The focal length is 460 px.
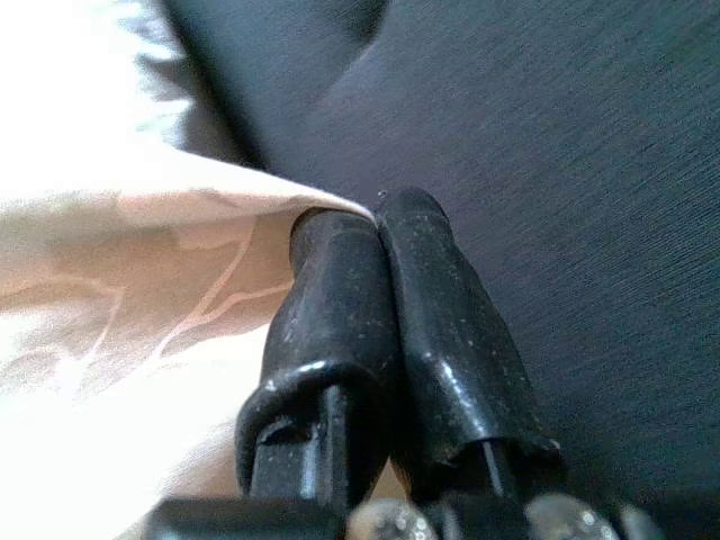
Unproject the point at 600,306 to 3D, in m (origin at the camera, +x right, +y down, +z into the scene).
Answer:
(0.092, 0.016, 0.171)

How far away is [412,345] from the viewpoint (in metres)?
0.06

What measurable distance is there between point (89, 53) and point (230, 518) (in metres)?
0.37

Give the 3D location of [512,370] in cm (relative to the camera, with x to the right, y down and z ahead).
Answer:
(2.0, 1.4, 5.8)

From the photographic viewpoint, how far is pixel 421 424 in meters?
0.06

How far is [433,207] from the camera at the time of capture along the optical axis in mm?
84

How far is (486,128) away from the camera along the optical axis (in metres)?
0.19

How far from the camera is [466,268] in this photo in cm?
6.8

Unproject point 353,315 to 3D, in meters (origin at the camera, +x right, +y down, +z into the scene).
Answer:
(-0.001, 0.006, 0.057)

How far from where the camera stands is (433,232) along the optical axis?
71 millimetres

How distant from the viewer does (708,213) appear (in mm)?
140

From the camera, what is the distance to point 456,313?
5.9 centimetres

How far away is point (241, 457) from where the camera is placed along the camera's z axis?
64 mm

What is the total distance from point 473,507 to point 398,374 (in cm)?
1.7
